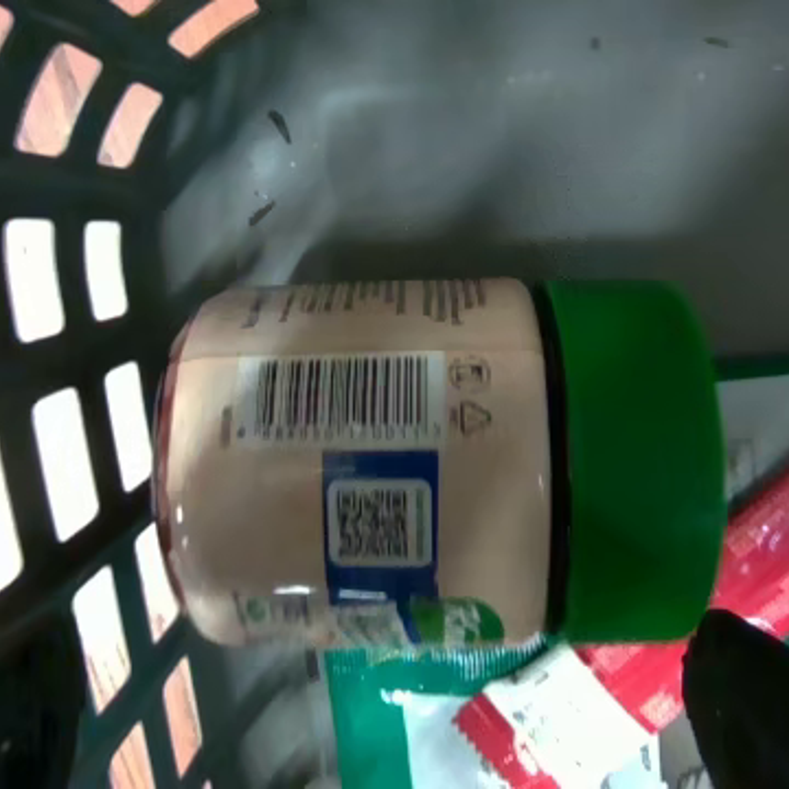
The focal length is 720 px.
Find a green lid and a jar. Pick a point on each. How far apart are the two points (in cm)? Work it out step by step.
Green lid: pixel (647, 511), depth ≈ 10.2 cm
Jar: pixel (437, 474), depth ≈ 10.2 cm
Offset in the image plane ≈ 3.1 cm
Depth offset = 10.2 - 10.2 = 0.0 cm
Straight-line distance = sqrt(offset in the image plane^2 + depth offset^2) = sqrt(3.1^2 + 0.0^2) = 3.1 cm
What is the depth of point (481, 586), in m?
0.105
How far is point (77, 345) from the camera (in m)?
0.129
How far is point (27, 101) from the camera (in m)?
0.104
